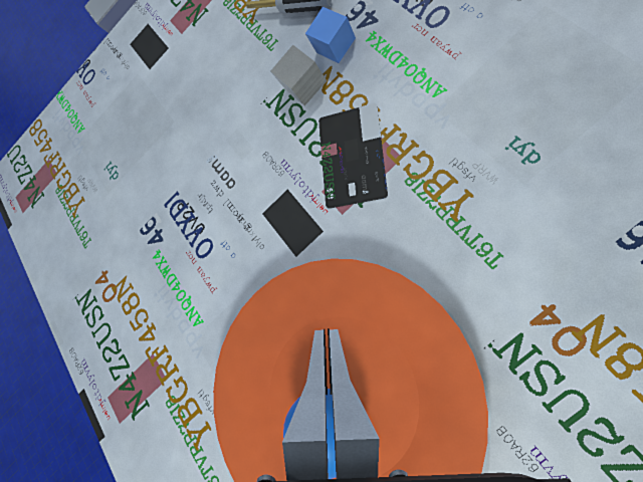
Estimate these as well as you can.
Under 20 cm from the camera, the card @ <353, 157>?
(A) No (B) Yes

A

Under 18 cm from the camera, the block @ <298, 74>?
(A) Yes (B) No

B

Under 20 cm from the camera, the cube @ <331, 34>?
(A) Yes (B) No

B

Under 20 cm from the camera, the spot at pixel <218, 381>?
(A) No (B) Yes

A

Under 50 cm from the camera, the plate @ <384, 360>?
(A) No (B) Yes

B

Under 120 cm from the camera, the spot at pixel <40, 201>?
(A) Yes (B) No

A

